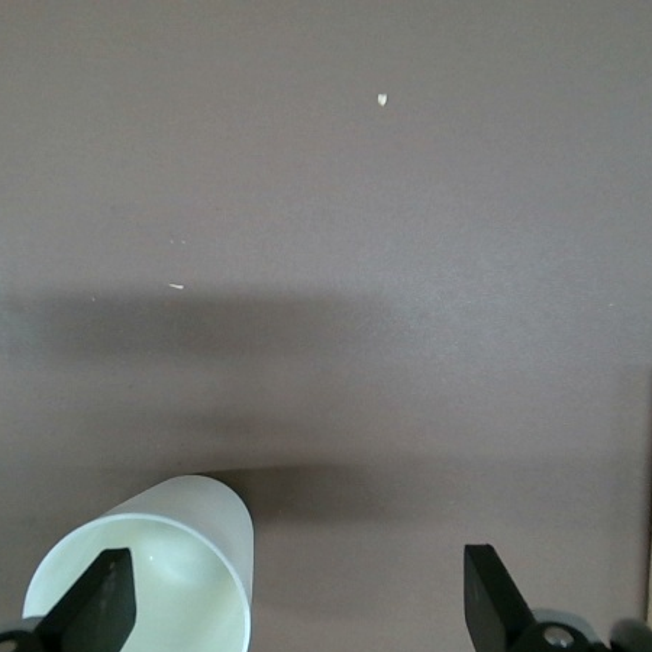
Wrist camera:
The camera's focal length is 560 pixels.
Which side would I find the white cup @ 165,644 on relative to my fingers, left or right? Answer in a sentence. With the gripper as reference, the white cup @ 165,644 sits to the left.
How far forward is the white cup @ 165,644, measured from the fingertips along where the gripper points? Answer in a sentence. Along the gripper's pointing direction, the white cup @ 165,644 lies ahead of the fingertips by 5.9 cm.
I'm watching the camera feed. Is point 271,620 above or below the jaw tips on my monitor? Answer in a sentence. Point 271,620 appears below the jaw tips in the 2D image.
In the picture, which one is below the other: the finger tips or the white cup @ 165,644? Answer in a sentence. The white cup @ 165,644 appears below the finger tips in the picture.
